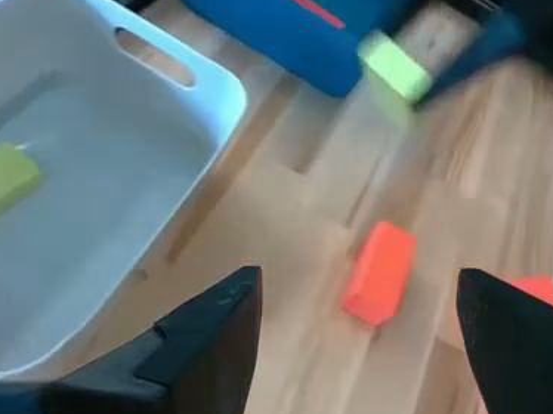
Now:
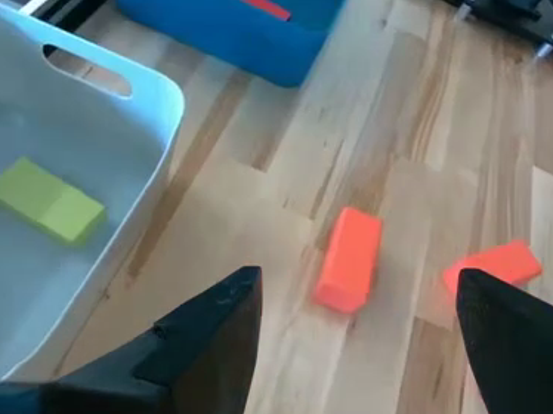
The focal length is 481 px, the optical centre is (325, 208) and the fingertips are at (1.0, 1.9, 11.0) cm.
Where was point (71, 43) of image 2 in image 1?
[142, 29]
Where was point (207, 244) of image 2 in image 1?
[243, 240]
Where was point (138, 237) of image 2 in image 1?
[180, 225]
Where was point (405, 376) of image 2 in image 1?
[422, 392]
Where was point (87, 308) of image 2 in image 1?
[127, 287]
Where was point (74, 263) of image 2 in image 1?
[120, 243]
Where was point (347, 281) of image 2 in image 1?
[376, 294]
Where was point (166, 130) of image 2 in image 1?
[224, 125]
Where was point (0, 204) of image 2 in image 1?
[57, 176]
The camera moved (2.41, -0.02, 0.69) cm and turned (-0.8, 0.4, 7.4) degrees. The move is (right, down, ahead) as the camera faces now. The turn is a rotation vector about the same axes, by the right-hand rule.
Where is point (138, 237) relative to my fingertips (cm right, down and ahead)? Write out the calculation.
In image 1: (180, 225)
Lens distortion: small
Without the rotation = (180, 225) rotated by (0.8, -0.4, -7.4) degrees = (179, 237)
Disparity in x = 179 − 138 = 41 px
Pixels from centre = 179 − 325 = -146 px
Depth = (focal length × move right − pixels from centre × move ahead) / disparity = (481 × 2.41 − (-146) × 0.69) / 41 = (1159.21 − (-100.74)) / 41 = 1259.95 / 41 = 30.7 cm
Right of the camera = (x − centre x) × depth / focal length = (138 − 325) × 30.7 / 481 = -11.9 cm
Down from the camera = (y − centre y) × depth / focal length = (237 − 208) × 30.7 / 481 = 1.9 cm
Offset = (right, down, depth) − fingertips = (-11.9, 1.9, 30.7) − (1.0, 1.9, 11.0) = (-12.9, 0.0, 19.7) cm
Between the fingers? no
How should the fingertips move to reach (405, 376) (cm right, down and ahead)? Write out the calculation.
In image 1: (422, 392)
Lens distortion: small
Without the rotation = (422, 392) rotated by (0.8, -0.4, -7.4) degrees = (440, 370)
Disparity in x = 440 − 405 = 35 px
Pixels from centre = 440 − 325 = 115 px
Depth = (focal length × move right − pixels from centre × move ahead) / disparity = (481 × 2.41 − 115 × 0.69) / 35 = (1159.21 − 79.35) / 35 = 1079.86 / 35 = 30.9 cm
Right of the camera = (x − centre x) × depth / focal length = (405 − 325) × 30.9 / 481 = 5.1 cm
Down from the camera = (y − centre y) × depth / focal length = (376 − 208) × 30.9 / 481 = 10.8 cm
Offset = (right, down, depth) − fingertips = (5.1, 10.8, 30.9) − (1.0, 1.9, 11.0) = (4.1, 8.9, 19.9) cm
Between the fingers? no
